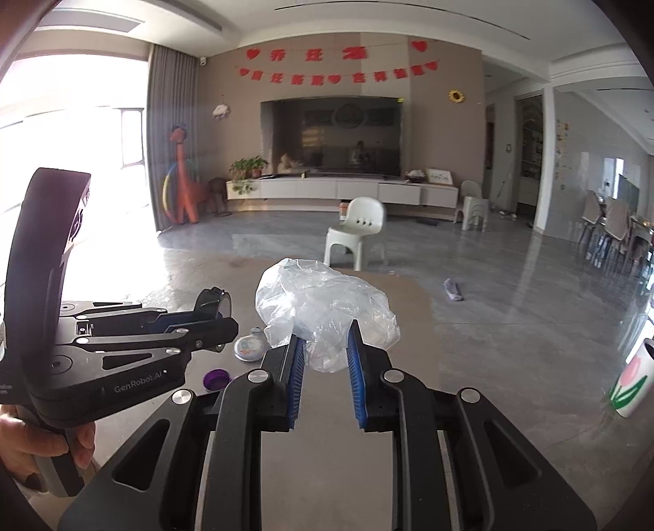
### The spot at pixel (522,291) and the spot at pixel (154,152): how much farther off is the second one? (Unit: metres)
0.85

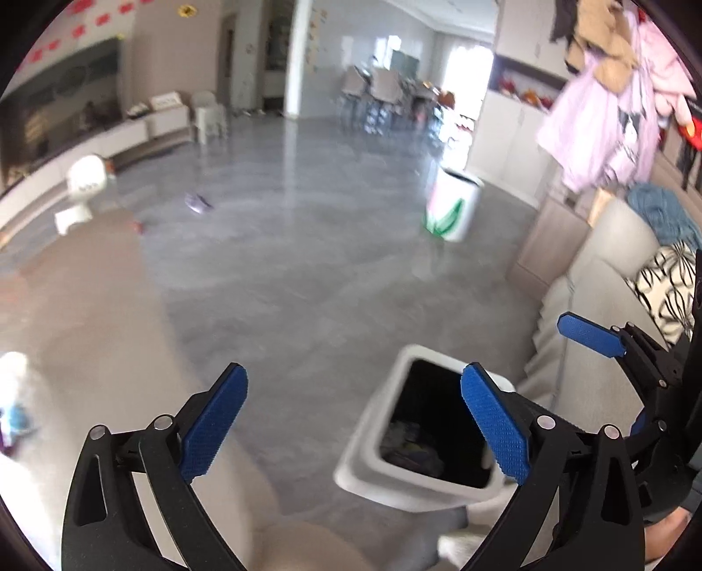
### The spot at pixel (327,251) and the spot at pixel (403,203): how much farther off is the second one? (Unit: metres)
0.41

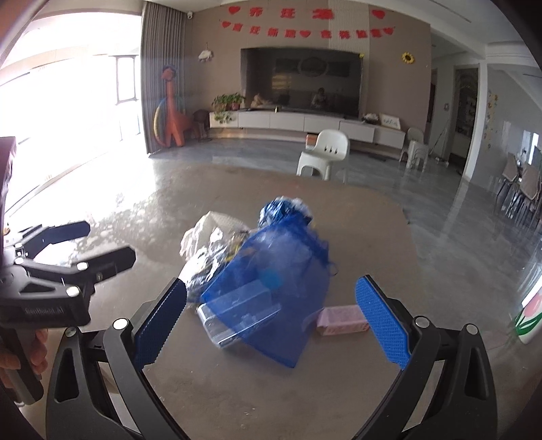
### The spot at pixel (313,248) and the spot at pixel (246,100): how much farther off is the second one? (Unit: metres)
2.29

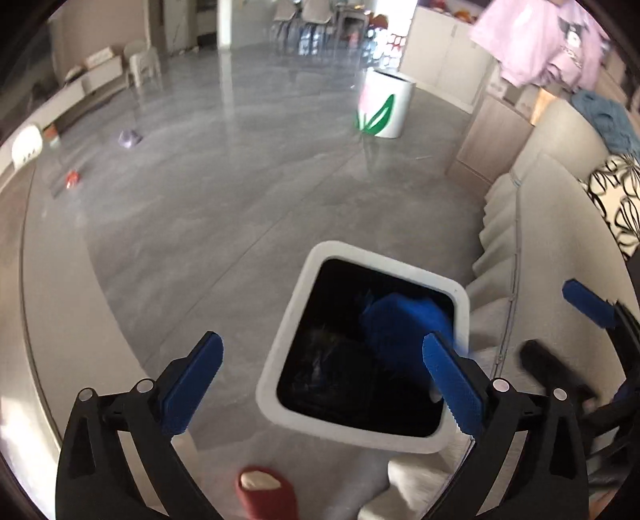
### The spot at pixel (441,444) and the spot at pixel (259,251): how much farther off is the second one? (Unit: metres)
0.42

